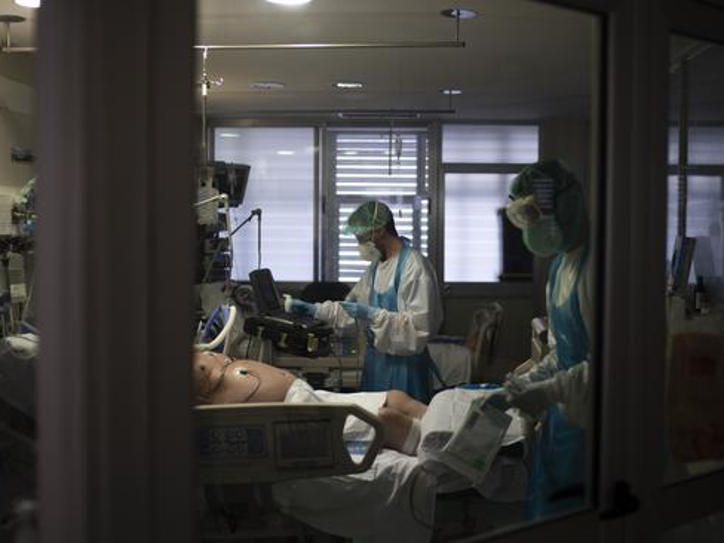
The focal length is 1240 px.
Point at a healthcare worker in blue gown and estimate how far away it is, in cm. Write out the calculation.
Position in the image: (567, 336)
Edges: (552, 160), (558, 511)
Apparent size = √((558 − 552)² + (511 − 160)²) = 351 px
Physical size ≈ 130.0 cm
Distance from the camera = focal length × physical size / apparent size = 1240 × 130.0 / 351 = 459.3 cm
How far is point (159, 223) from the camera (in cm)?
305.2
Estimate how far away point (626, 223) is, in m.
3.750
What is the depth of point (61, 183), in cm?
298.3
